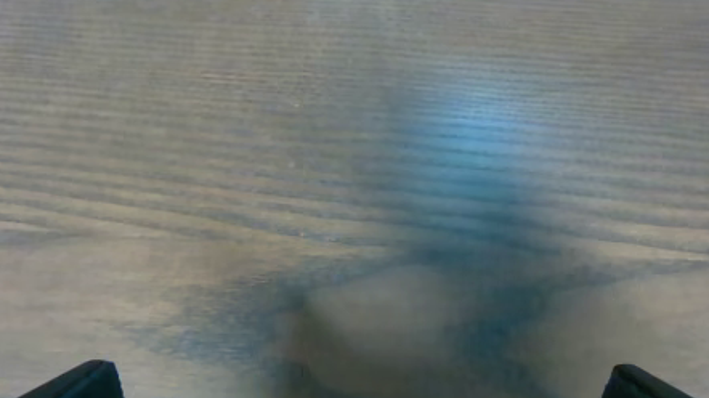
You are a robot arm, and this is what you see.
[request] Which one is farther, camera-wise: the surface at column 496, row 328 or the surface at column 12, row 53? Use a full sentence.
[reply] Between the surface at column 496, row 328 and the surface at column 12, row 53, the one lying at greater depth is the surface at column 12, row 53.
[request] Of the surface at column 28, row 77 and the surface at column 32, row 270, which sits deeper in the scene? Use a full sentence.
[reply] From the camera's viewpoint, the farther of the surface at column 28, row 77 and the surface at column 32, row 270 is the surface at column 28, row 77.
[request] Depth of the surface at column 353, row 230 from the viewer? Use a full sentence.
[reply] From the viewpoint of this photo, the surface at column 353, row 230 is 20.7 cm away.
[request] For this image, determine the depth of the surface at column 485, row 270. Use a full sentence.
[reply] The depth of the surface at column 485, row 270 is 19.9 cm.
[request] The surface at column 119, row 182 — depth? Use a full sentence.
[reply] From where the picture was taken, the surface at column 119, row 182 is about 21.8 cm away.
